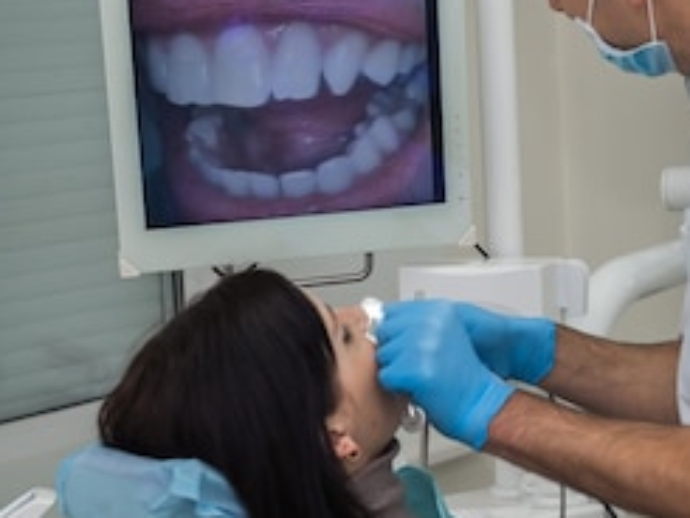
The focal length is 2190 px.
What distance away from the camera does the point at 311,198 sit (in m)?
2.11

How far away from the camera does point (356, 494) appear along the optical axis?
5.58ft

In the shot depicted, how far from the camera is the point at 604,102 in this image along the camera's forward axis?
3110 millimetres

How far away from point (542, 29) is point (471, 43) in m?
0.23

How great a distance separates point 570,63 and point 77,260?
76 centimetres

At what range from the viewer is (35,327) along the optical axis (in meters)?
2.87

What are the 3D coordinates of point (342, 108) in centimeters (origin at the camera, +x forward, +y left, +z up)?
(210, 0, 14)

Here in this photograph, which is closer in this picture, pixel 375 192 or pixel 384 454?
pixel 384 454

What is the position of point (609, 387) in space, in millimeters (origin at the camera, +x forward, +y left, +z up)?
(1918, -233, -113)

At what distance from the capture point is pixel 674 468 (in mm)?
1561

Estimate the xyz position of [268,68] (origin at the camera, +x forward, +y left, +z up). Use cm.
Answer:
(207, 7, 18)

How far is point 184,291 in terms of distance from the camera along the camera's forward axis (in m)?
3.06

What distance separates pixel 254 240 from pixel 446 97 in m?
0.23

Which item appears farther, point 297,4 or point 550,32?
point 550,32

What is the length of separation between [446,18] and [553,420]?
592mm

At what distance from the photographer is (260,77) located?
207cm

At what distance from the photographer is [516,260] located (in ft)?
7.31

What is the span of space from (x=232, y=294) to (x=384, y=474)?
0.20 meters

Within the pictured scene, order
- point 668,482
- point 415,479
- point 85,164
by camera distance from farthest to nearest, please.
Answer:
1. point 85,164
2. point 415,479
3. point 668,482

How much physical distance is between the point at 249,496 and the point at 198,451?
0.18 feet

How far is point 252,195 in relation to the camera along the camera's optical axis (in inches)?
82.5

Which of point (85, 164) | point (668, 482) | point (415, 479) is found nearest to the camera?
point (668, 482)

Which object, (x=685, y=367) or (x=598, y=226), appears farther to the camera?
(x=598, y=226)
